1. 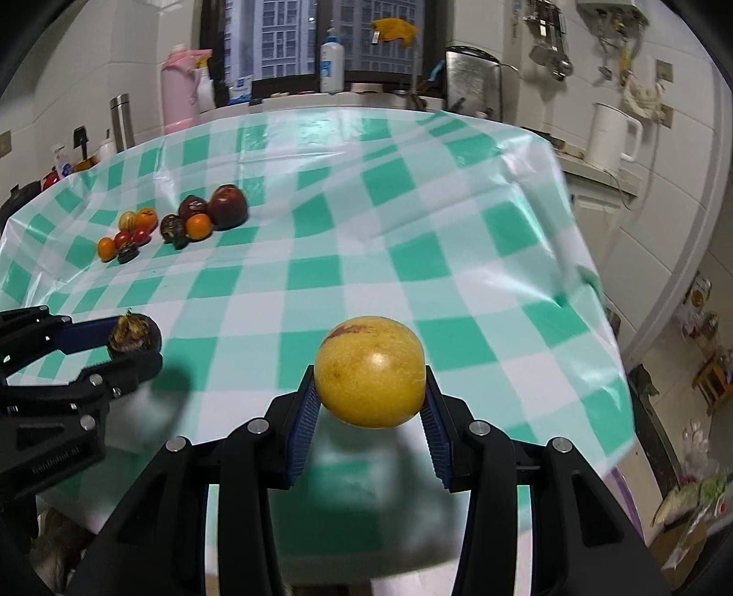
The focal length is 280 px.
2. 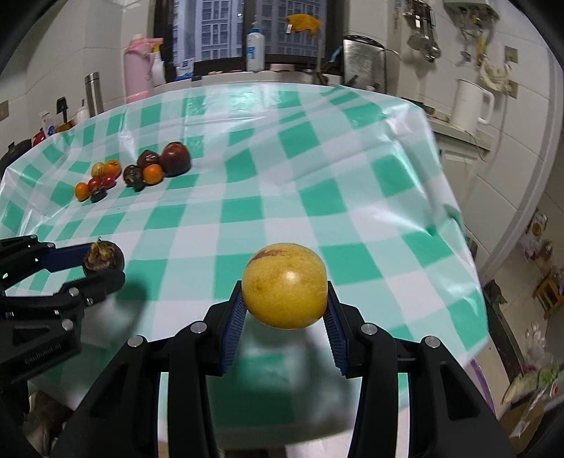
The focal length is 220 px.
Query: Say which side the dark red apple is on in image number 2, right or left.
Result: left
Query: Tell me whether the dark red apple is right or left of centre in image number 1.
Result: left
